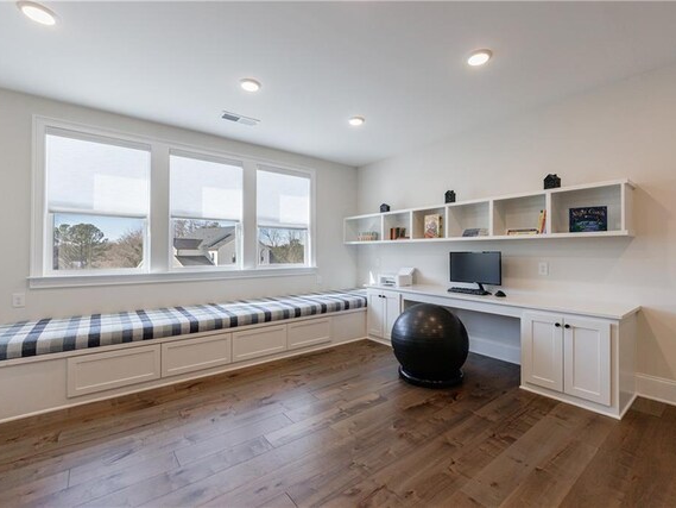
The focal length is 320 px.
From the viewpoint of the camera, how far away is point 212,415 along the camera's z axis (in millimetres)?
2488

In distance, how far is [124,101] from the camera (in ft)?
10.7

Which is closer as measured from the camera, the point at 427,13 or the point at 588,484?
the point at 588,484

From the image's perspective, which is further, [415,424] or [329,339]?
[329,339]

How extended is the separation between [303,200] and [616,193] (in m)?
3.78

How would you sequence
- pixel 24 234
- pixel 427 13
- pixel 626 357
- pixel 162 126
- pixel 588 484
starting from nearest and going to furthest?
pixel 588 484
pixel 427 13
pixel 626 357
pixel 24 234
pixel 162 126

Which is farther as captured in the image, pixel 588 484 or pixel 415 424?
pixel 415 424

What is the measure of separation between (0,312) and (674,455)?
207 inches

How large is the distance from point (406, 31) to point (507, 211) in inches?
86.2

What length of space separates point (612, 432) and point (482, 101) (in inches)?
116

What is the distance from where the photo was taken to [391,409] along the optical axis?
8.23 feet

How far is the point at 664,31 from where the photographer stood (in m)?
2.13

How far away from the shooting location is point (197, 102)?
326 centimetres

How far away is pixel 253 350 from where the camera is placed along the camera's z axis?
352cm

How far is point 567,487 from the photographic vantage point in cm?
166

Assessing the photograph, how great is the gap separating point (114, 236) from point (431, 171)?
391 centimetres

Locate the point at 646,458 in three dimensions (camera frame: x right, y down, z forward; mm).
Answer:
(1858, 1228, 1866)

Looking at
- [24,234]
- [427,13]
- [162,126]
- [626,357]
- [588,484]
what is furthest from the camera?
[162,126]

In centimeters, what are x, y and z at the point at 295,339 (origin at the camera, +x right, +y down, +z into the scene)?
(-50, 101, 381)

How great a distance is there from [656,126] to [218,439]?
13.7ft

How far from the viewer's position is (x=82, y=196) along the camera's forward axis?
11.1 ft

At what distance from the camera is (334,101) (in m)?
3.19

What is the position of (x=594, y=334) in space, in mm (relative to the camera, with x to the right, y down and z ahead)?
(1980, 623, 2406)
